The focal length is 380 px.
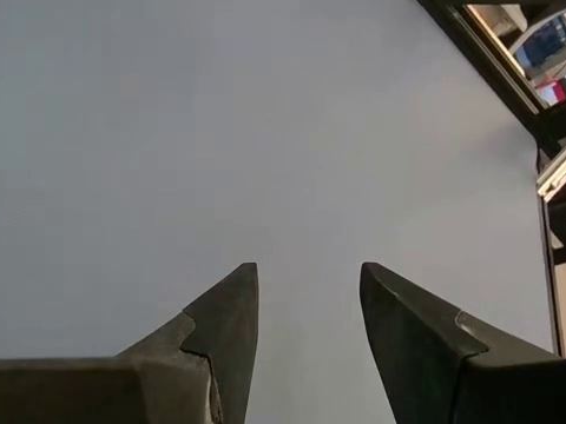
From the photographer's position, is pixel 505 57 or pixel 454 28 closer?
pixel 454 28

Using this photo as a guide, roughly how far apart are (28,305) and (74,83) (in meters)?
0.09

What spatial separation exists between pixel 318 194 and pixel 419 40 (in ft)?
0.89

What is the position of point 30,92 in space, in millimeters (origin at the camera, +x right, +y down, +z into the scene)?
(-96, -45, 141)

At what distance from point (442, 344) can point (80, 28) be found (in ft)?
0.61

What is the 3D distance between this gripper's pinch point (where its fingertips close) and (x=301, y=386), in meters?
0.08

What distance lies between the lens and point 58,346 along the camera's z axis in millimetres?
117

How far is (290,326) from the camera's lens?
6.73 inches

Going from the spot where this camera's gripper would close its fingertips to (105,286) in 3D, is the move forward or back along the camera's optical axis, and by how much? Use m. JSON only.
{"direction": "forward", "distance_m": 0.022}

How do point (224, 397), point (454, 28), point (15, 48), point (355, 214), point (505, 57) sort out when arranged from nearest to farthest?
point (224, 397), point (15, 48), point (355, 214), point (454, 28), point (505, 57)

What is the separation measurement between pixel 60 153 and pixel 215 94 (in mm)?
85

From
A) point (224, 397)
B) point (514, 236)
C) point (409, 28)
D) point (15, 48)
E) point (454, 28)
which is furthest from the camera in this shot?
point (454, 28)

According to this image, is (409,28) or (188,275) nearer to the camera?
(188,275)

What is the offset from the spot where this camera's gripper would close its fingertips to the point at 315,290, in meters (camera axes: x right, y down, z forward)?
(0.008, 0.018, 0.078)

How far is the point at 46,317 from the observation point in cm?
11.8

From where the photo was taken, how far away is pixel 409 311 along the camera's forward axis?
0.07 m

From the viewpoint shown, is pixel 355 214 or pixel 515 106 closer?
pixel 355 214

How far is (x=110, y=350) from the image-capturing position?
125mm

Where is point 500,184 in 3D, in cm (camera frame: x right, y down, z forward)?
(21.3, -2.7, 37.7)

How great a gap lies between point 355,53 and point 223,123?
0.534ft

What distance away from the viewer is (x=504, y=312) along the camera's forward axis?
28.8 cm

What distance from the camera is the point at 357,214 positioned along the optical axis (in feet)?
0.75

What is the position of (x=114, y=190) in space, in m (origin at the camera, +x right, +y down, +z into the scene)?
(-0.065, -0.008, 0.147)

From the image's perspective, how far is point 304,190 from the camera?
0.21m

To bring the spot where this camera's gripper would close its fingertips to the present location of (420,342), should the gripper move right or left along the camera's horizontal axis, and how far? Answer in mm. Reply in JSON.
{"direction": "right", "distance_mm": 18}

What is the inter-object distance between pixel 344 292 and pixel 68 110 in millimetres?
151

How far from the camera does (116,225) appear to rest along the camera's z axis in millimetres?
142
